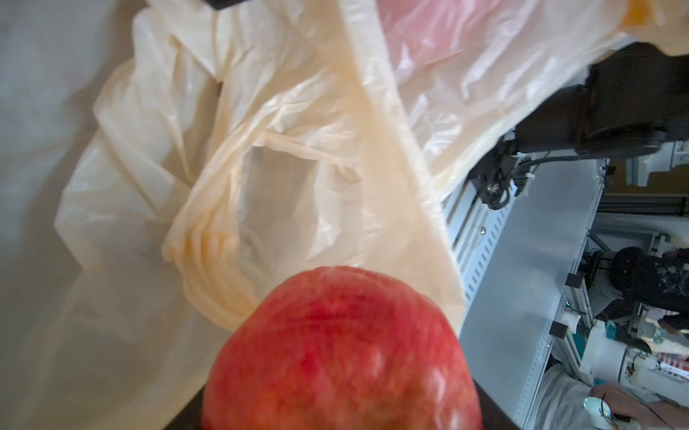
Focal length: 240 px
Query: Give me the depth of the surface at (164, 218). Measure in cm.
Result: 11.9
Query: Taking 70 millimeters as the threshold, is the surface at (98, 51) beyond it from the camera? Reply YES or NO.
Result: YES.
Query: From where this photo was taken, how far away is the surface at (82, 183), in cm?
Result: 10.3
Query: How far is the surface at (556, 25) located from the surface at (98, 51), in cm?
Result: 20.8
